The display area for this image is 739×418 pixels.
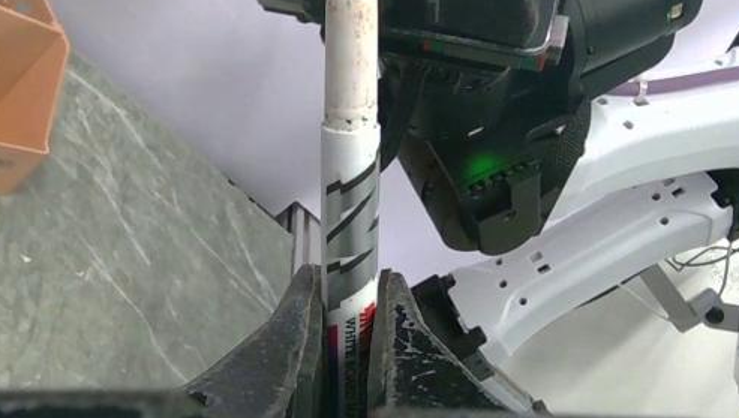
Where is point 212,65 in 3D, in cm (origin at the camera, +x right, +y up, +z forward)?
(-15.8, 14.5, 65.6)

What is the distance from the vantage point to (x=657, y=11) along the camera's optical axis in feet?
0.798

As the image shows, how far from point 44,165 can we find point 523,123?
0.345 metres

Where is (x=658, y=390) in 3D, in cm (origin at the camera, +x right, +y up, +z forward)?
(56.0, -35.1, 123.3)

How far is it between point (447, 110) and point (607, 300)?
3.138 ft

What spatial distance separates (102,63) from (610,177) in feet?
1.695

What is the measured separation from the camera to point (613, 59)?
260mm

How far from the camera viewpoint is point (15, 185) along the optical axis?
405 mm

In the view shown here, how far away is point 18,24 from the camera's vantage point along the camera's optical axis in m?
0.383

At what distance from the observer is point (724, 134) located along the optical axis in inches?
13.78

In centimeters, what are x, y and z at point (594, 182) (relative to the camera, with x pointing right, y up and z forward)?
(11.5, 1.4, 32.6)

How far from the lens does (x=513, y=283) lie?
1.476 feet

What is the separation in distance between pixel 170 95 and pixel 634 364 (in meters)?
0.964

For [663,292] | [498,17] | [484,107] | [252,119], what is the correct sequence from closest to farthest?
[498,17], [484,107], [252,119], [663,292]

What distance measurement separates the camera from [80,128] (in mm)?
519

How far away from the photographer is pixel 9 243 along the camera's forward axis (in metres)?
0.387

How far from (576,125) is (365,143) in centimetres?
20.7

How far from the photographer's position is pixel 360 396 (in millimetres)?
77

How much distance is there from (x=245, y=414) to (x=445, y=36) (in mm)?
105

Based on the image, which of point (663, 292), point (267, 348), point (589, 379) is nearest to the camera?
point (267, 348)

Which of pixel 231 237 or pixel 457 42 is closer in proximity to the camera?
pixel 457 42

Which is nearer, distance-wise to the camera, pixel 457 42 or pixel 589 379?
pixel 457 42

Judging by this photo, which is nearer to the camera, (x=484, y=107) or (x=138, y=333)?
(x=484, y=107)
